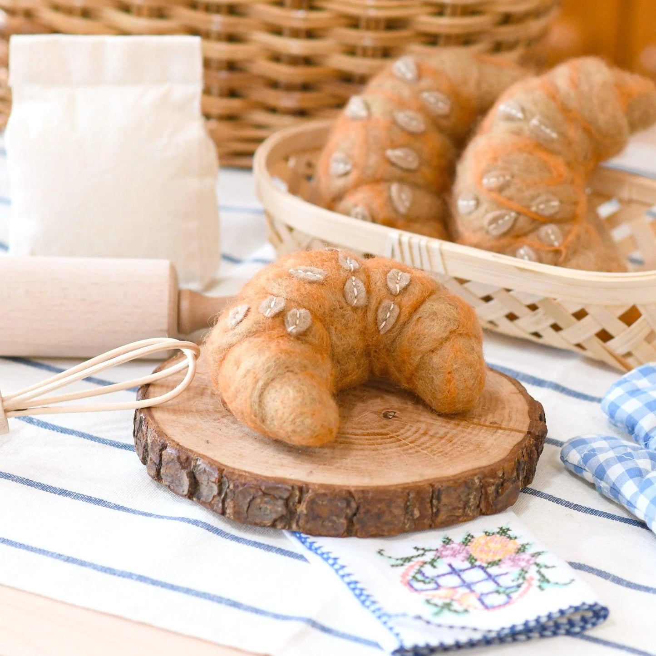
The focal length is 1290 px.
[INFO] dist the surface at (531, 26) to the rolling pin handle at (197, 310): 27.6 centimetres
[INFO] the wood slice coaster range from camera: 40.1 centimetres
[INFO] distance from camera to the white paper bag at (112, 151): 54.5 centimetres
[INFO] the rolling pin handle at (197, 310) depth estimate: 50.2 centimetres
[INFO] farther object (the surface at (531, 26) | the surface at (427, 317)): the surface at (531, 26)
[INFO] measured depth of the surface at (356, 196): 54.1 centimetres
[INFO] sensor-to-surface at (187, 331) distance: 50.4 centimetres
